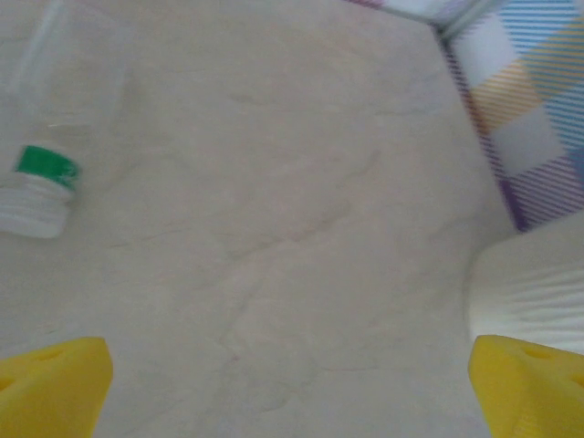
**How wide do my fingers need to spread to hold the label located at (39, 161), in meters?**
0.018

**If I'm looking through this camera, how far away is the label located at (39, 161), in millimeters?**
213

